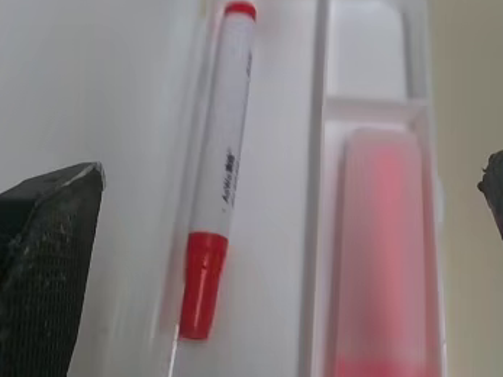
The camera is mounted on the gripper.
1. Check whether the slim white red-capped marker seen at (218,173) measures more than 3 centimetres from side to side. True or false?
false
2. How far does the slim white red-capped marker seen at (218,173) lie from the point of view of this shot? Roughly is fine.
~20 centimetres
